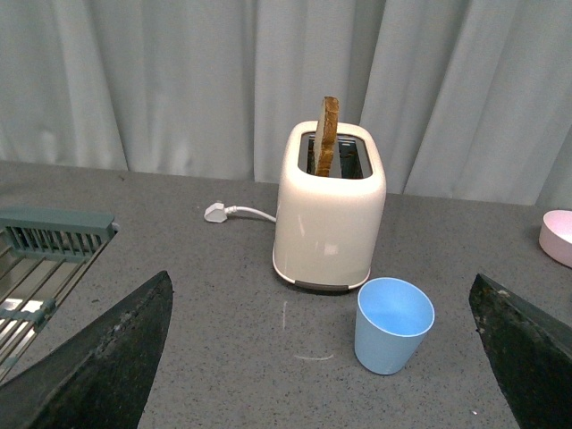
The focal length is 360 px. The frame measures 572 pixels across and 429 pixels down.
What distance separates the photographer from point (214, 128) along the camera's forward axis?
2.251ft

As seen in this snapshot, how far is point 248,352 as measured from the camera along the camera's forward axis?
403 millimetres

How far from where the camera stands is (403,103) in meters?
0.624

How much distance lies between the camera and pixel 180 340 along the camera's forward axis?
0.412 meters

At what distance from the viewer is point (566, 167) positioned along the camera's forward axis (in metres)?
0.677

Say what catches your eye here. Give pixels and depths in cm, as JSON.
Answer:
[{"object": "grey dish rack", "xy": [40, 259], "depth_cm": 57.7}]

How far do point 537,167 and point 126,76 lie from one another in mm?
783

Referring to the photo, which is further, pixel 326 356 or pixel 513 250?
pixel 513 250

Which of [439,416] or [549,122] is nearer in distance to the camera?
[439,416]

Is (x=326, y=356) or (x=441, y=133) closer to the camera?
(x=326, y=356)

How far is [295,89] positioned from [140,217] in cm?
34.8

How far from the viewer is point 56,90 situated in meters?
0.673

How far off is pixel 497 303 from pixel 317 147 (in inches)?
14.34

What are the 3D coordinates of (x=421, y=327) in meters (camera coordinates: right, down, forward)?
(0.142, 0.112, 0.371)

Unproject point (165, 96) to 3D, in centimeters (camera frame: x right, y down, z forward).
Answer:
(-22.2, -22.9, 65.8)

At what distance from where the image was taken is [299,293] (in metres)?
0.482

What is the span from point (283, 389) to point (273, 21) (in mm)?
528

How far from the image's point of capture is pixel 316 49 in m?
0.582
